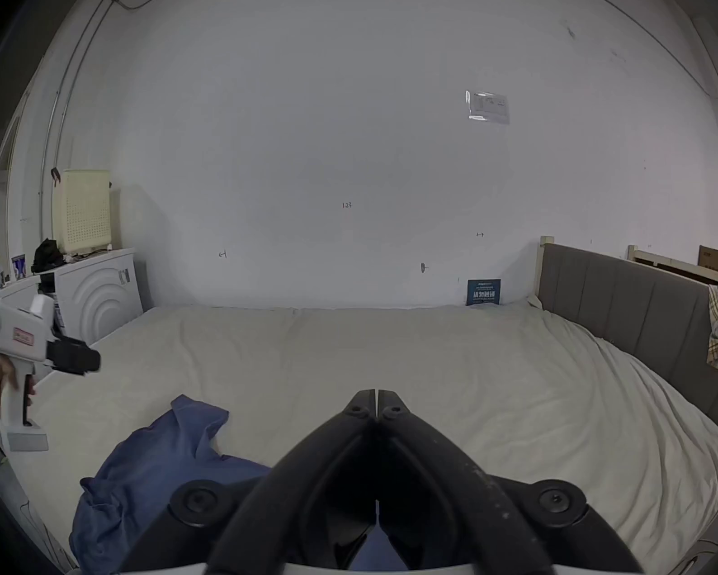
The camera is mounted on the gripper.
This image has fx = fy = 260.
In this image, the depth of point (529, 229) is roughly 41.5 inches.
Taking depth into account, point (497, 453) and point (203, 275) are 56.5 inches apart.
Looking through the camera, point (497, 434) is about 15.5 inches away.
From where the picture was taken, point (257, 410) is about 19.8 inches away.
The distance of point (395, 161) from point (257, 410) is about 41.4 inches.
The Euclidean distance from point (497, 434) to point (415, 258) measures 33.5 inches.
